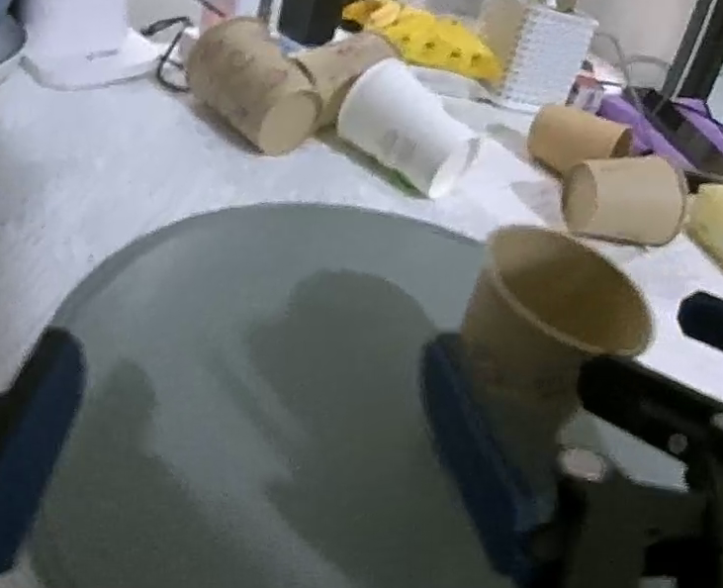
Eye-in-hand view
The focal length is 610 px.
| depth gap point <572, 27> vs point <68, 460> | 36.9 cm |
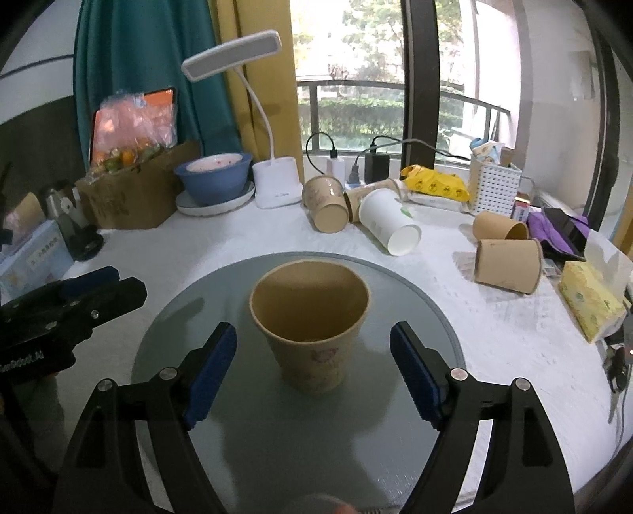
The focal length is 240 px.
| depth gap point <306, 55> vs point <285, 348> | 126.6 cm |
